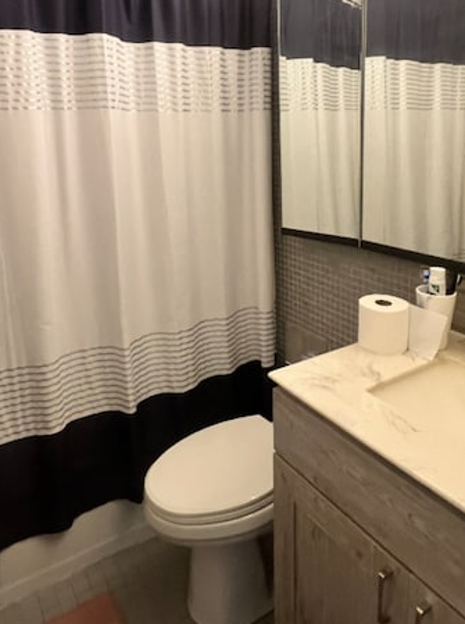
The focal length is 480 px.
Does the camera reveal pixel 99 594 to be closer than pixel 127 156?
No

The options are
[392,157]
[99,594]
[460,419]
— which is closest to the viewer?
[460,419]

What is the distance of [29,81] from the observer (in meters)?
1.29

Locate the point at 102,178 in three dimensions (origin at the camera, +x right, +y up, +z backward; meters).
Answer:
(-0.42, 0.44, -1.49)

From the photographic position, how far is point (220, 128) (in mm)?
1655

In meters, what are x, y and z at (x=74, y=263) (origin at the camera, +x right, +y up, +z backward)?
(-0.52, 0.17, -1.54)

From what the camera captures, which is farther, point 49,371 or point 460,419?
point 49,371

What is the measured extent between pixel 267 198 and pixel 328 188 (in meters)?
0.28

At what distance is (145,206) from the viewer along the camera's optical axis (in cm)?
160

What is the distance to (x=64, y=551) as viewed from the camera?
74.2 inches

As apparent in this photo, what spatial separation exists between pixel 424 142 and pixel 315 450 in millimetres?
887

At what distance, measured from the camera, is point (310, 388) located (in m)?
1.14

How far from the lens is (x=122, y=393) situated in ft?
5.73

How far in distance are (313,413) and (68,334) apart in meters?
0.88

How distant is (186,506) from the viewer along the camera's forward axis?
4.83 feet

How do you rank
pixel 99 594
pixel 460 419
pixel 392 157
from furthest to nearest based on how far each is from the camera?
1. pixel 99 594
2. pixel 392 157
3. pixel 460 419

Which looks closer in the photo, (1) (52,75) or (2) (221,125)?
(1) (52,75)

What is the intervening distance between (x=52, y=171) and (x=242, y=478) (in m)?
1.09

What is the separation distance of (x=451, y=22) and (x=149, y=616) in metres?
2.01

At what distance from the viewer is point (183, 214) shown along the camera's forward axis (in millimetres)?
1686

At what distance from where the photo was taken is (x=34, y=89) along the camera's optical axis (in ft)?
4.27

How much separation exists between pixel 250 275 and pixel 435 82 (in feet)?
3.13

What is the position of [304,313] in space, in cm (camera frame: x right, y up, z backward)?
(27, 2, -188)
